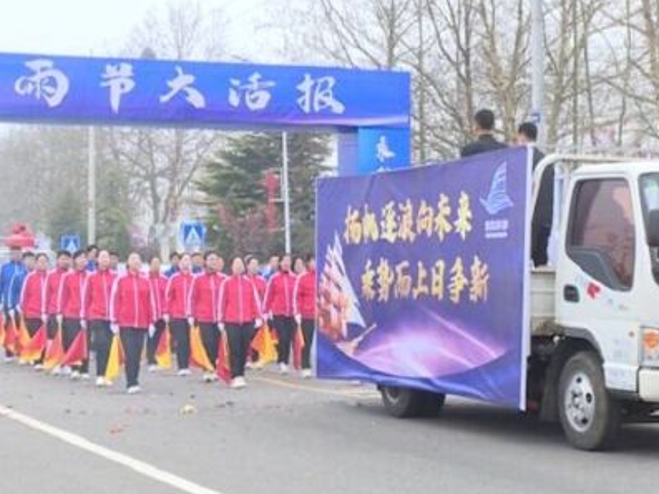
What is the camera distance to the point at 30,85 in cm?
2045

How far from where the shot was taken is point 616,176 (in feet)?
34.3

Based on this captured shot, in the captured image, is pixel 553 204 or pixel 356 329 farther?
pixel 356 329

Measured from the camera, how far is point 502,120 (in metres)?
29.7

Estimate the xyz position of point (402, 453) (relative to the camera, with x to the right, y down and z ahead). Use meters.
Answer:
(0.58, 1.64, 10.70)

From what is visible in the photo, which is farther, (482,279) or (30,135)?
(30,135)

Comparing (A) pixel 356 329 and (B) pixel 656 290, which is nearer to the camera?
(B) pixel 656 290

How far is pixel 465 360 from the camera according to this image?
11792 millimetres

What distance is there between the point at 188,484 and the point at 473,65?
921 inches

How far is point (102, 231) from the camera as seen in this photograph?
60454mm

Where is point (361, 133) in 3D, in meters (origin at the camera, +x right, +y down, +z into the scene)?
(0.52, -1.89, 22.36)

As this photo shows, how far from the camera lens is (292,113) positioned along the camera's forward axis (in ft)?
71.9

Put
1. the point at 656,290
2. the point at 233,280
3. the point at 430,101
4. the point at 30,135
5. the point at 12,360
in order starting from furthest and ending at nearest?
the point at 30,135, the point at 430,101, the point at 12,360, the point at 233,280, the point at 656,290

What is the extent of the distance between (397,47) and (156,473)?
2415 centimetres

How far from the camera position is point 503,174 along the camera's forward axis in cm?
1113

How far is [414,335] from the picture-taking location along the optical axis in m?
12.8

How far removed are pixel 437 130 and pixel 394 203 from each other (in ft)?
64.3

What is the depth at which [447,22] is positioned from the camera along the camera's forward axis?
30736 mm

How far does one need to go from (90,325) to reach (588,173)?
8.95 meters

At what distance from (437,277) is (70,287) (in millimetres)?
7873

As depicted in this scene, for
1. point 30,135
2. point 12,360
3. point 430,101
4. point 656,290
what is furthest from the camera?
point 30,135

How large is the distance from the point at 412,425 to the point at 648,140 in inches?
711

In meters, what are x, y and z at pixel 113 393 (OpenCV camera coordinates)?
(-2.63, 1.79, 16.37)
